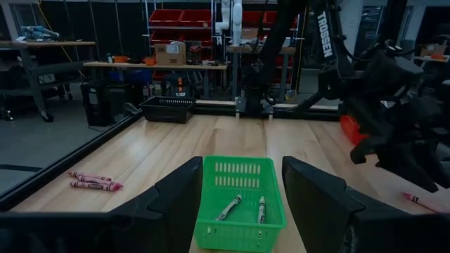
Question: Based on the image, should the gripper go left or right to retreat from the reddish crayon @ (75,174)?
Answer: right

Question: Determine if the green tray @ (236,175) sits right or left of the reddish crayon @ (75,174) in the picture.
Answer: right

